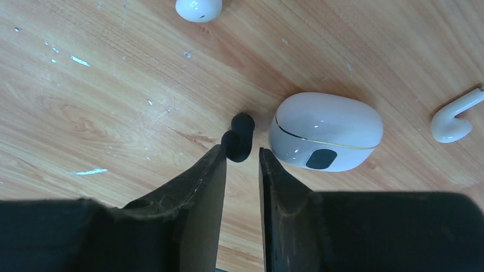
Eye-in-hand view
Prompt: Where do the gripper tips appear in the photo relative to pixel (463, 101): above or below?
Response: below

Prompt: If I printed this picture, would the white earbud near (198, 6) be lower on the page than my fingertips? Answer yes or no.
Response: no

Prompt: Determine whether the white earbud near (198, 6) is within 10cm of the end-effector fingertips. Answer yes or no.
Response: yes

